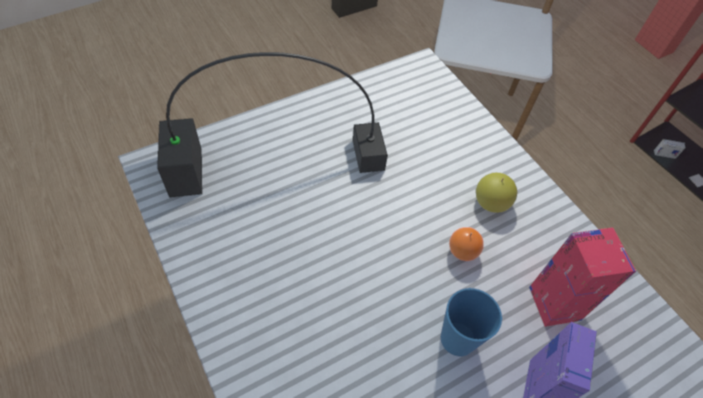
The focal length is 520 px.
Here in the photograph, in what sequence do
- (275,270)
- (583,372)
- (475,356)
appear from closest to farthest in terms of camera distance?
(583,372) → (475,356) → (275,270)

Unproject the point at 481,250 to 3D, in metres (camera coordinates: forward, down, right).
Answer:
(0.972, 0.096, 0.241)

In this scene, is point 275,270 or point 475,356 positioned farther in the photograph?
point 275,270

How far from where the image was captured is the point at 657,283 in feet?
6.50

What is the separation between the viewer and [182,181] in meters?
1.01

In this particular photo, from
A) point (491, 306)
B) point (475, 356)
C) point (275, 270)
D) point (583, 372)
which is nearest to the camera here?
point (583, 372)

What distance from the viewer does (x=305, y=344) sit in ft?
2.94

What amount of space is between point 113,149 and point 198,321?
60.58 inches

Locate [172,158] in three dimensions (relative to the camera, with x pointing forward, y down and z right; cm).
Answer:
(97.7, -7.5, -33.3)

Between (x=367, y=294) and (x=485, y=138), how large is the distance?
1.557 feet

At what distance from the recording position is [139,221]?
6.589 feet

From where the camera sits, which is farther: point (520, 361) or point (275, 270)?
point (275, 270)

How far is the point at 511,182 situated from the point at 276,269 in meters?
0.48

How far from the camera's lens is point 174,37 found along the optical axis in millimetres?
2612

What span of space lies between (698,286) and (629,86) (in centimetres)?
107.8

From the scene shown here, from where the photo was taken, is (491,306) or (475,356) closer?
(491,306)

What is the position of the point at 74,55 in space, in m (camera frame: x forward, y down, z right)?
(2.499, -0.681, -1.321)

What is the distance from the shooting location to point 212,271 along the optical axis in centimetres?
96.3

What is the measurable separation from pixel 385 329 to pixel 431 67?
0.69 m

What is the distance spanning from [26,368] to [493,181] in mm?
1584

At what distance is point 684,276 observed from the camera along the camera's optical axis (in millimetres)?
2005

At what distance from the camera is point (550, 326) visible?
0.94 metres

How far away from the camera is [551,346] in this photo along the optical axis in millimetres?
807
